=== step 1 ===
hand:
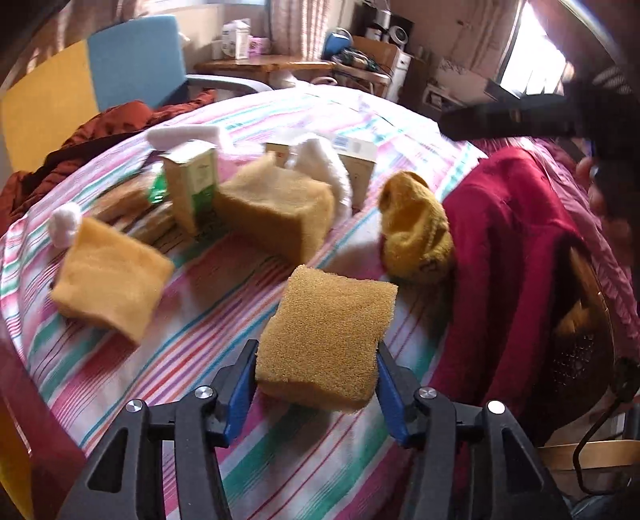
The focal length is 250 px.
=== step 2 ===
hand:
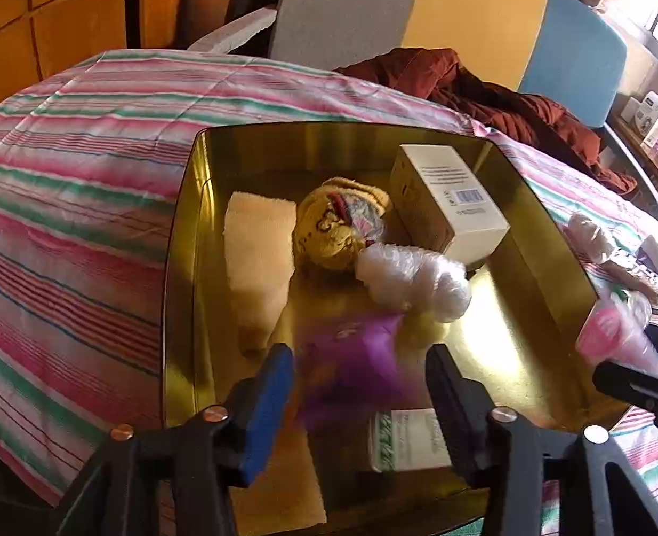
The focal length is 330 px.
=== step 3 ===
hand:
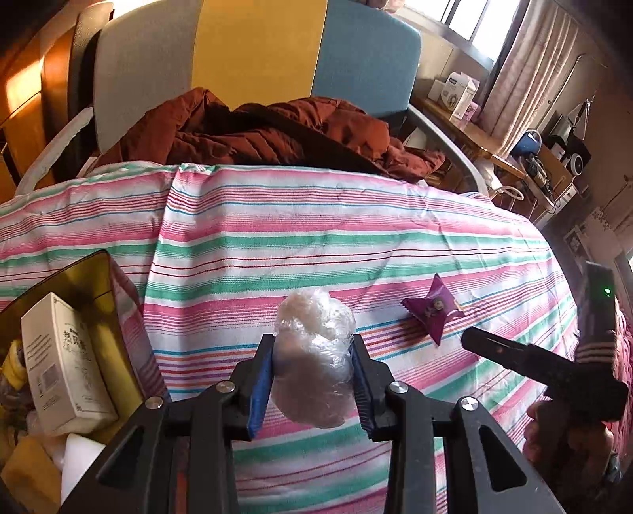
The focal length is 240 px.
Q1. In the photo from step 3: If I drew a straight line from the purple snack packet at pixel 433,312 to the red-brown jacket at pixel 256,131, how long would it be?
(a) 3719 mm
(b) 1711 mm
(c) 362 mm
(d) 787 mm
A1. (c) 362 mm

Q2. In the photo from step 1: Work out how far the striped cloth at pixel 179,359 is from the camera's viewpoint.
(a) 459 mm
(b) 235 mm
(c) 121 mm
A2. (c) 121 mm

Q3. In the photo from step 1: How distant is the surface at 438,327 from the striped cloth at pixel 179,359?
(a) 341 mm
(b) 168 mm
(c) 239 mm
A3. (b) 168 mm

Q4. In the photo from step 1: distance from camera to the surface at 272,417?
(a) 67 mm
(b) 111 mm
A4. (b) 111 mm

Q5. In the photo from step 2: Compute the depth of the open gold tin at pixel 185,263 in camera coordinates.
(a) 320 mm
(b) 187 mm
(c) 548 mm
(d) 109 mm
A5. (b) 187 mm

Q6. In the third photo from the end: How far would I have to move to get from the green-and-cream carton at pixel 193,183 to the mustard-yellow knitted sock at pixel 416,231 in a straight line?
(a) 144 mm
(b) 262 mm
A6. (a) 144 mm

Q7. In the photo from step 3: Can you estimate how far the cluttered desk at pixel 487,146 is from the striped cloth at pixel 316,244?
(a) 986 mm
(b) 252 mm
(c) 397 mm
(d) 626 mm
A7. (a) 986 mm

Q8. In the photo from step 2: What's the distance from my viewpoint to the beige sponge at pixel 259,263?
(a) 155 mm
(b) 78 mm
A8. (a) 155 mm

